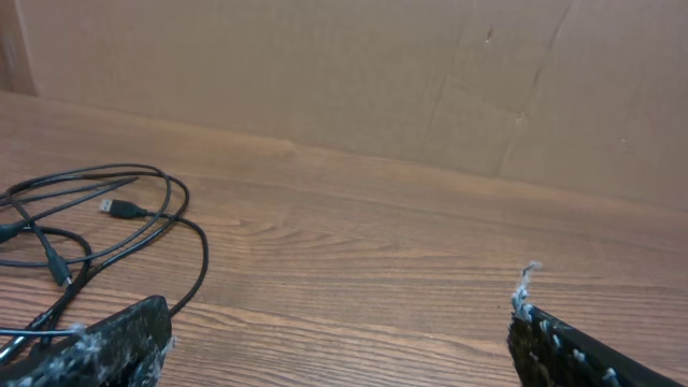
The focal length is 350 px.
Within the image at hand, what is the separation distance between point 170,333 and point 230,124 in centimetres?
55.8

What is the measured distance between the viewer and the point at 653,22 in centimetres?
52.2

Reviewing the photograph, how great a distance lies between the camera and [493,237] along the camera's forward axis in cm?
46.4

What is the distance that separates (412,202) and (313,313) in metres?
0.253

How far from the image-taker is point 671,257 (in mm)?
504

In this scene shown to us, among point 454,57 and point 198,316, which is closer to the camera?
point 198,316

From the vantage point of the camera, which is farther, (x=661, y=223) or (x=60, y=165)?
(x=661, y=223)

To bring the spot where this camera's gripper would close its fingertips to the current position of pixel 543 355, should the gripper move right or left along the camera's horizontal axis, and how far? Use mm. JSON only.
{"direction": "right", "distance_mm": 47}

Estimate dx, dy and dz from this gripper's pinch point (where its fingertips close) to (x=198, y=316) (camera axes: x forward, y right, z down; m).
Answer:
(0.185, -0.117, 0.065)

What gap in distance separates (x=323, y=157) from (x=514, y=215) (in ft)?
1.027

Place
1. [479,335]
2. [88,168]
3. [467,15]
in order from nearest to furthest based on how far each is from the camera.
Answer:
[479,335]
[88,168]
[467,15]

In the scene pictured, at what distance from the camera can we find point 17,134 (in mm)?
472

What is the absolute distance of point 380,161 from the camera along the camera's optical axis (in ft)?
1.999

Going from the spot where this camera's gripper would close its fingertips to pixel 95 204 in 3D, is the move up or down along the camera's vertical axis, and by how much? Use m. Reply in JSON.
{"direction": "up", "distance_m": 0.023}

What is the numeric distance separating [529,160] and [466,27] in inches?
10.40

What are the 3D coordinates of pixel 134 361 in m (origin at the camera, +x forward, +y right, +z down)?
(0.081, -0.049, 0.039)

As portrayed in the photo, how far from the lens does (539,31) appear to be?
1.740 feet

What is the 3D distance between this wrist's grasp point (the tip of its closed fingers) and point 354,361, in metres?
0.201

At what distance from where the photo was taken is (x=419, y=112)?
23.30 inches

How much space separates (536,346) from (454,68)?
54.7cm

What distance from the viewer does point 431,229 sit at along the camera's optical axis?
45.5 centimetres

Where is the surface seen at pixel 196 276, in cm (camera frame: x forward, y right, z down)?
(31.5, -13.5, 7.4)

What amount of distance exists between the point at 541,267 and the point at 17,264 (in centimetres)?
53.1

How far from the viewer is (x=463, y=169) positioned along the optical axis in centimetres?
64.0

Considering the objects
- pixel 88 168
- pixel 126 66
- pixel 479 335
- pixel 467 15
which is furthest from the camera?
pixel 126 66

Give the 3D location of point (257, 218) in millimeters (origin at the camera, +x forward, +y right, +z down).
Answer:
(406, -102, 28)

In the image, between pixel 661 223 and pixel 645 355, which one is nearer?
pixel 645 355
